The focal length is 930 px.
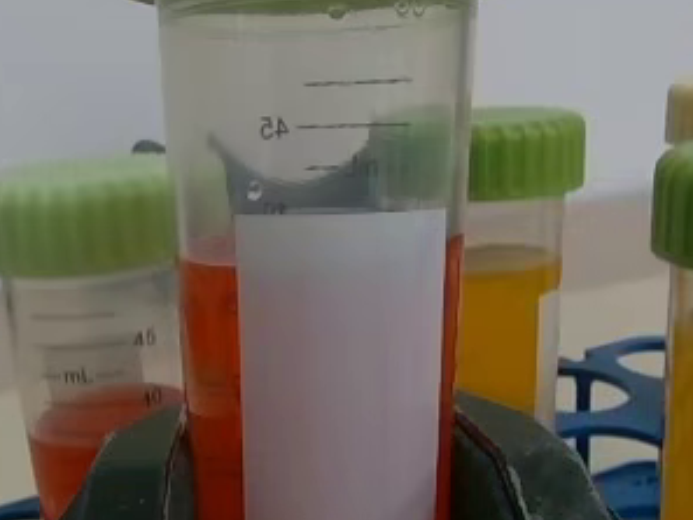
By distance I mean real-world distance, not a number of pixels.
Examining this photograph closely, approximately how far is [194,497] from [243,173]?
31 millimetres

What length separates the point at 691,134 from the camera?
19.3 cm

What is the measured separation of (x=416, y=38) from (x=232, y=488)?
0.134 ft

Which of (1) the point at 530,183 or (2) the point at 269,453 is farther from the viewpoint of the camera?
(1) the point at 530,183

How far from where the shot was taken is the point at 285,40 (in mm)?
74

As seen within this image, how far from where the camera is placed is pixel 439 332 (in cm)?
8.0

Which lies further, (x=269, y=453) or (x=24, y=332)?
(x=24, y=332)

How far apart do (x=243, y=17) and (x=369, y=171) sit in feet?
0.051

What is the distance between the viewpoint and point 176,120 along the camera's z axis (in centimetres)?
8.0

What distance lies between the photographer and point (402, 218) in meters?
0.077

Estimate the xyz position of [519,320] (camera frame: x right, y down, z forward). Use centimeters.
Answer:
(3.0, 1.1, 16.9)

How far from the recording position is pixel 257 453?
7.8cm

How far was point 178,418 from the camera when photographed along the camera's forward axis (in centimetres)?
9.2

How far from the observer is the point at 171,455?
8.3 centimetres

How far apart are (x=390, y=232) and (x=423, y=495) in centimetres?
2.3

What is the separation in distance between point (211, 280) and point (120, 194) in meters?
0.061

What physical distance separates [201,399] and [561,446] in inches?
1.24

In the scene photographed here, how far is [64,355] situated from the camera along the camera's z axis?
0.458 ft

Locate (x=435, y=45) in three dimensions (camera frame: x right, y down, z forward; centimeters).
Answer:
(0.7, -1.7, 7.8)

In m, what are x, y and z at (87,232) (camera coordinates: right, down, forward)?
(-0.038, -0.004, 0.132)

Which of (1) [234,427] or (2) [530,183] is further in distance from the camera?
(2) [530,183]
